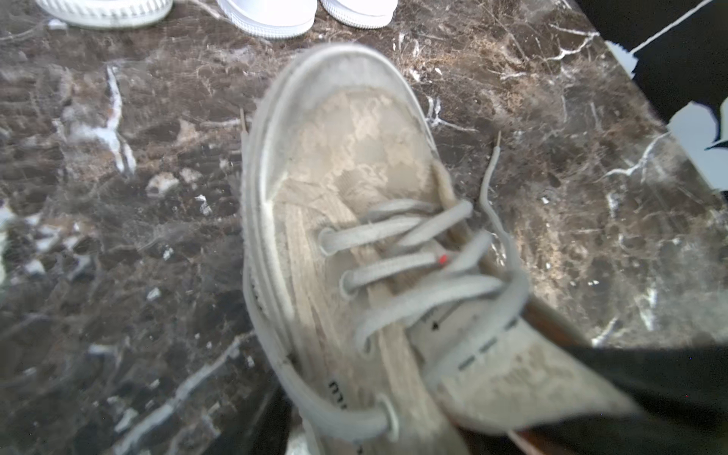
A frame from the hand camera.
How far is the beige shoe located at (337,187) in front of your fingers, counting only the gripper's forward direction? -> 2.5 cm ahead.
